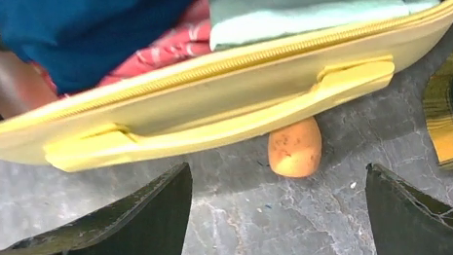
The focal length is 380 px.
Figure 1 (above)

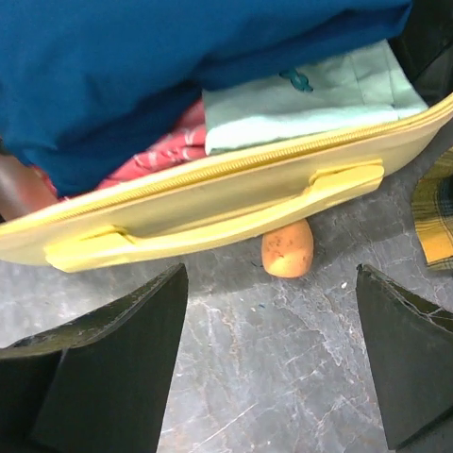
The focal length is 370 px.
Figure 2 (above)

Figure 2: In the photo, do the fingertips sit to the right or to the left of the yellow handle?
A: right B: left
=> A
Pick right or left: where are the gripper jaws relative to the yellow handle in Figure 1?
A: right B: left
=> A
